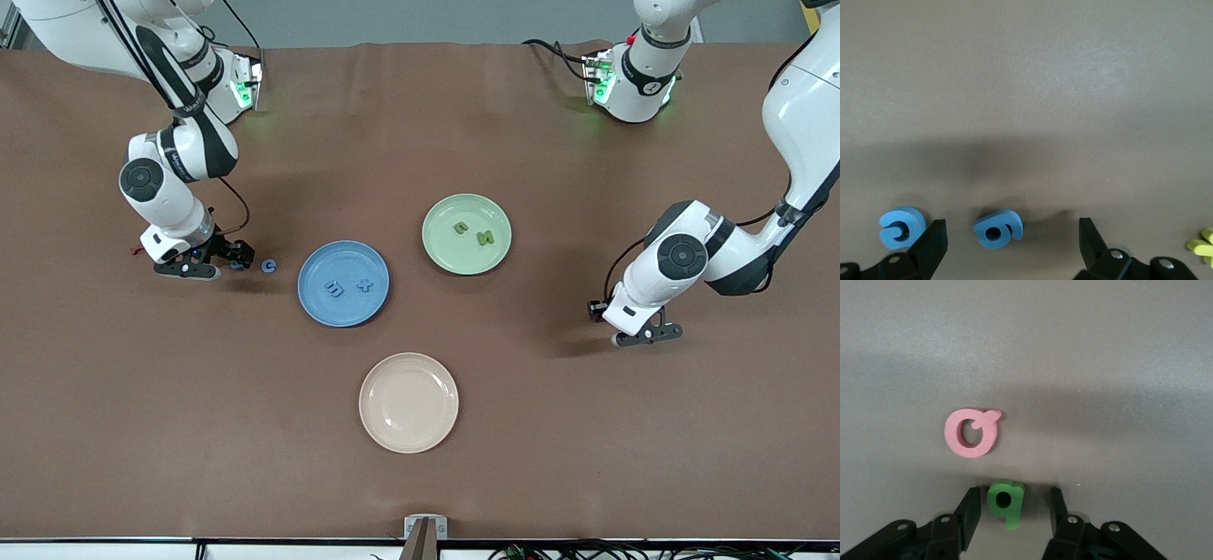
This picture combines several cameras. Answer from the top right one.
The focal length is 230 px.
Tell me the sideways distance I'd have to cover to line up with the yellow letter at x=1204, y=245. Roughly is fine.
Roughly 0.13 m to the right for the yellow letter at x=1204, y=245.
